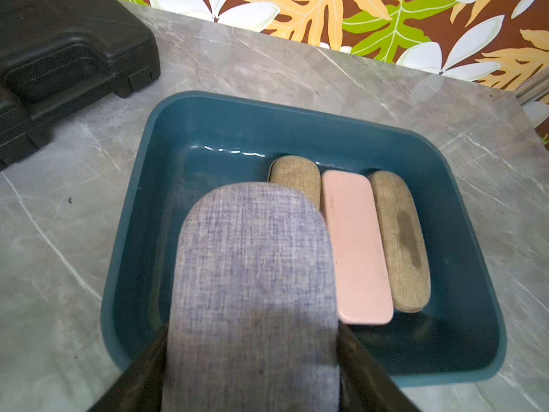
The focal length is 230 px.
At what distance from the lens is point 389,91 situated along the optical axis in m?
0.459

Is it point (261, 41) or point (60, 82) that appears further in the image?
point (261, 41)

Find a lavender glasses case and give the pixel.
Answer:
[252, 285]

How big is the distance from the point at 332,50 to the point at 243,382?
1.723ft

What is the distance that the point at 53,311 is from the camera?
0.629 ft

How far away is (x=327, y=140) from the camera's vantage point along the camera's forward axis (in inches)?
12.09

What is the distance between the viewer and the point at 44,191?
0.223m

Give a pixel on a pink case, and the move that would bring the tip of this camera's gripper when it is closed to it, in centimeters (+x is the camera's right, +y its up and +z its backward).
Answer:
[357,246], offset (10.0, 0.7, -17.4)

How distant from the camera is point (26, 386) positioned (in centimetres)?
17.0

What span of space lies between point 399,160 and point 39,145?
1.450 feet

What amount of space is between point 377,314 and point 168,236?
229 mm

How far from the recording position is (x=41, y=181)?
22.5 centimetres

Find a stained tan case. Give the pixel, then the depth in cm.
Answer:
(401,242), 28.4 cm

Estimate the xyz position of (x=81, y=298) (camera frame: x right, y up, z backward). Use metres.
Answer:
(-0.183, -0.082, -0.202)

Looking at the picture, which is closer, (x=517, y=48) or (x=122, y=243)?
(x=122, y=243)

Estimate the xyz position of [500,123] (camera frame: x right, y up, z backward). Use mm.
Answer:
(459, 159, -521)

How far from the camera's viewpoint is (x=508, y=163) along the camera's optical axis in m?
0.475

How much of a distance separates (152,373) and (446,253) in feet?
1.069

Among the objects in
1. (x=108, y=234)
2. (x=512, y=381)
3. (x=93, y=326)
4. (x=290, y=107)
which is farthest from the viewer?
(x=512, y=381)

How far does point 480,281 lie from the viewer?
257 millimetres
